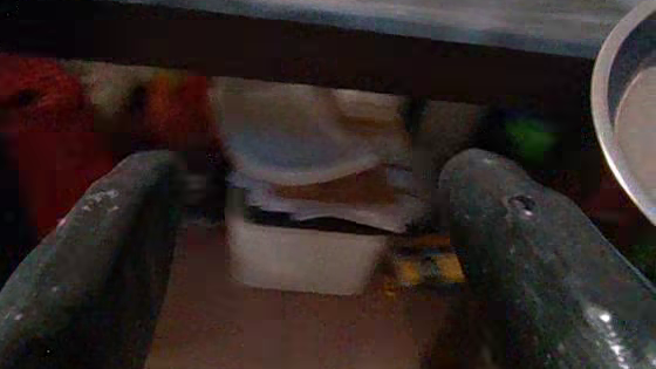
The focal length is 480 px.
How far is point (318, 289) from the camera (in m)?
0.918
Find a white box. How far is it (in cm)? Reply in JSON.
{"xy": [293, 250], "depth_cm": 83.4}
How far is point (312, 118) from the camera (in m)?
0.918
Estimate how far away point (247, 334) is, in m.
0.845
